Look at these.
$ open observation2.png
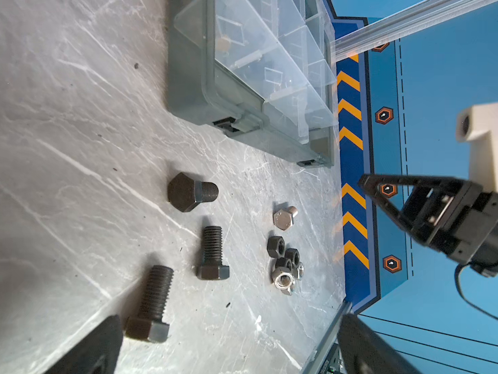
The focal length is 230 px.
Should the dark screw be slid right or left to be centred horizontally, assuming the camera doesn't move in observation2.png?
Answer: right
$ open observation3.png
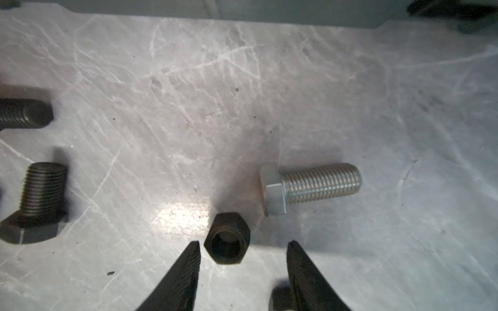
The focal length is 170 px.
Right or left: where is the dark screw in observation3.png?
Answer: left
